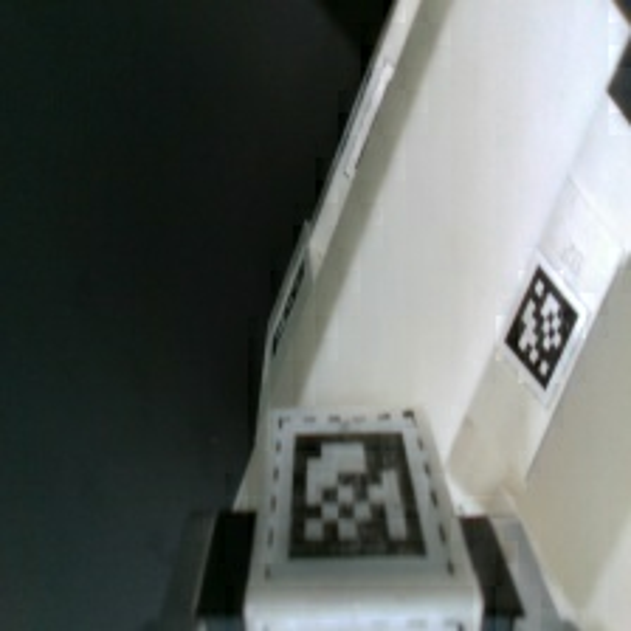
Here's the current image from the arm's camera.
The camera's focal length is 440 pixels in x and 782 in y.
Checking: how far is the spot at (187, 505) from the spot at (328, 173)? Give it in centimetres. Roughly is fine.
11 centimeters

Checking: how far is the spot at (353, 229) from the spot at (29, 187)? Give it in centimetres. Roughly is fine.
15 centimeters

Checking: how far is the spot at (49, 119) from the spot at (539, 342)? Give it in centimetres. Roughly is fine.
20 centimeters

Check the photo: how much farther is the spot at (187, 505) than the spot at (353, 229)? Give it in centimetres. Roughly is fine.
10 centimeters

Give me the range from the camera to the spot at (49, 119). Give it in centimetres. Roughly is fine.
18 centimeters

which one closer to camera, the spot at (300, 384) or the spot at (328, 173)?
The spot at (300, 384)

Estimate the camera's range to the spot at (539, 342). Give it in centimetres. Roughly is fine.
18 centimeters

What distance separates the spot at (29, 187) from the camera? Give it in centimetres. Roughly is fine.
18 centimeters

